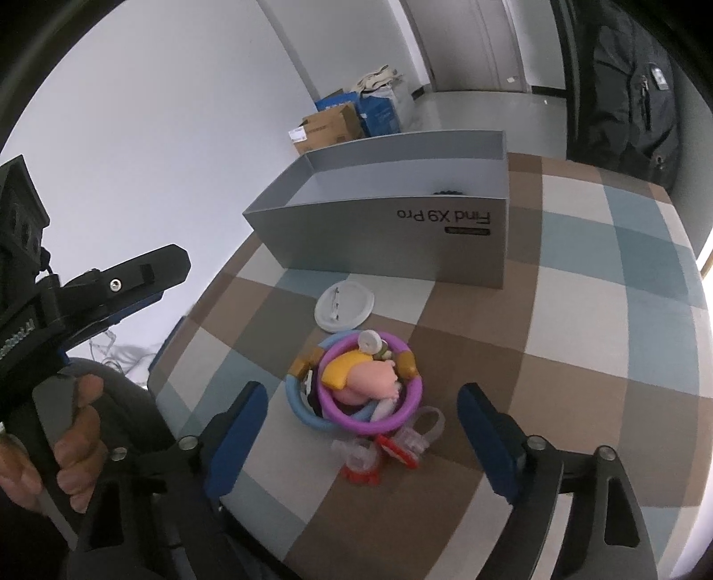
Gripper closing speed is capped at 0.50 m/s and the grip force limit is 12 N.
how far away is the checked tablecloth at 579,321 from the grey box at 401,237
Approx. 11.2 cm
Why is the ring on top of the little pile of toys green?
The ring on top of the pile is actually purple, not green.
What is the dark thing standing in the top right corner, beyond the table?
It looks like a black bag with a tag on it.
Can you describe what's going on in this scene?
A table with a brown, blue and white checked cloth holds an open grey box, a round white badge and a small pile of colourful items with blue and purple rings. Gripper jaws reach in from the bottom, and a hand holds another black device at the left. Behind the table are a cardboard box, a door and a black bag.
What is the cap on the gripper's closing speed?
0.50 m/s
